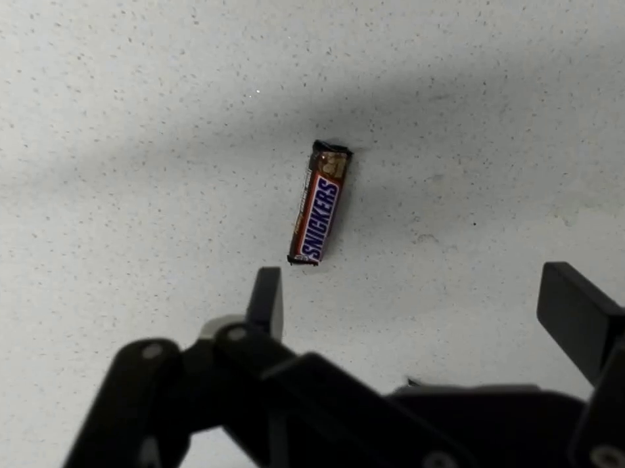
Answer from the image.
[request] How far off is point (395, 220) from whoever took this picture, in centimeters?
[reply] 44 cm, roughly.
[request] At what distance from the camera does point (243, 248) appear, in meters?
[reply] 0.43 m.
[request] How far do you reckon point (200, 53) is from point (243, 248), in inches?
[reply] It's about 7 in.
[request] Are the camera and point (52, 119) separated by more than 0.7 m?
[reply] No.
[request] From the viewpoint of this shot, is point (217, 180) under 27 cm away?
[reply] No.
